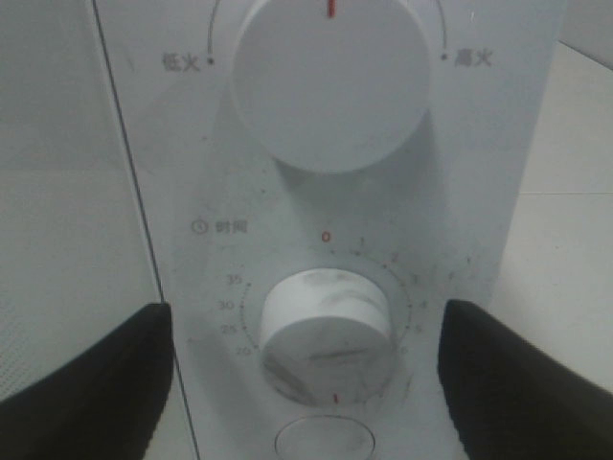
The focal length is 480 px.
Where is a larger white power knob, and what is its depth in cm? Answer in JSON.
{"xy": [330, 80], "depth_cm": 8.6}
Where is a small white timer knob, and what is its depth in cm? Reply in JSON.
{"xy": [326, 331], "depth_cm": 11.9}
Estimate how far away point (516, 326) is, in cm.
28.5
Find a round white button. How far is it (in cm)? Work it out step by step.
Location: (325, 442)
Opposite edges: (277, 437), (373, 437)
Size in pixels = 373 - 277 = 96 px
Physical size: about 3.4 cm
Depth = focal length * physical size / size in pixels = 480 * 3.4 / 96 = 17.0 cm
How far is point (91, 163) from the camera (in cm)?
11.4
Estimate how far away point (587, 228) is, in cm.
37.2
